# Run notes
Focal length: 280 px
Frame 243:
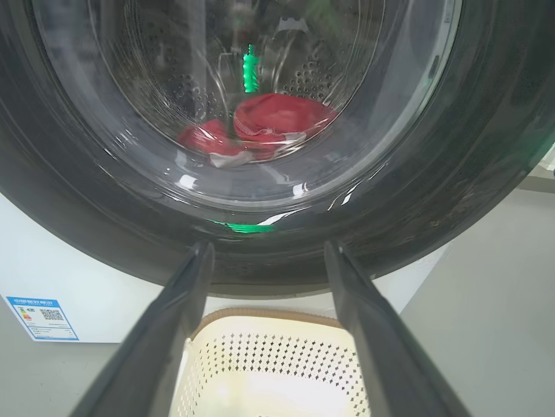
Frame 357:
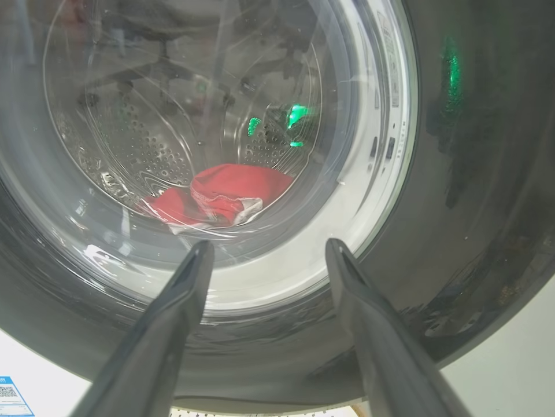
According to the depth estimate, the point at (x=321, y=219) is 30 cm from the camera.
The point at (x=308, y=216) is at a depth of 31 cm.
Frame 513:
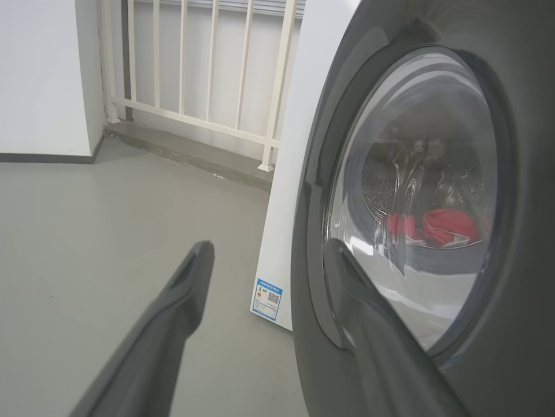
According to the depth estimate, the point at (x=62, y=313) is 62 cm from the camera.
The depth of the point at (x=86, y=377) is 51 cm.
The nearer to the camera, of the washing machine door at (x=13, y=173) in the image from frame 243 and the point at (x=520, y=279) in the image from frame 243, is the washing machine door at (x=13, y=173) in the image from frame 243.
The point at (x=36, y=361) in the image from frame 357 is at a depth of 32 cm.
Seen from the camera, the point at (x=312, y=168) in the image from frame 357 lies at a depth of 31 cm.
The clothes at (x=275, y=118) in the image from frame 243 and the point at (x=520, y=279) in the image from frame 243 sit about 84 cm from each other.
